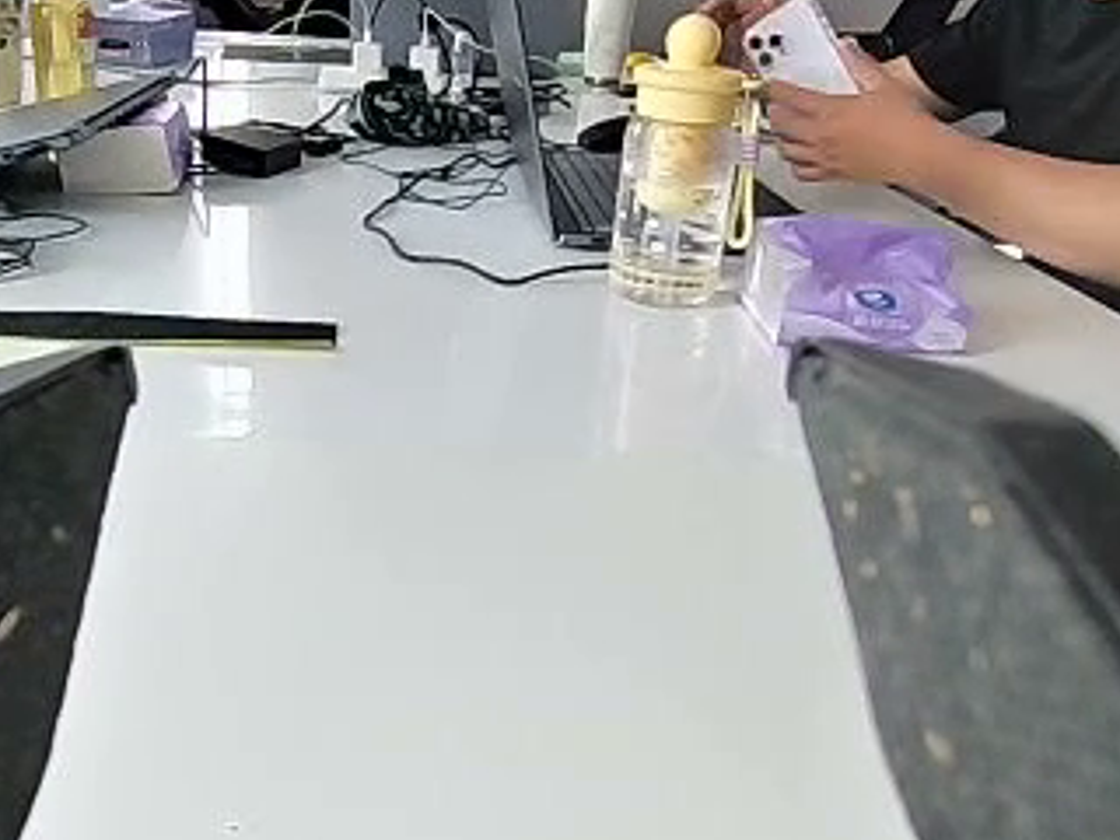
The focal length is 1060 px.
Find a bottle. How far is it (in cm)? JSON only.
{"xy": [684, 176], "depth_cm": 68.8}
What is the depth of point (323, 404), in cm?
53.9
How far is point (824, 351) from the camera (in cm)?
9.5
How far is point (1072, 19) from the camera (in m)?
0.978
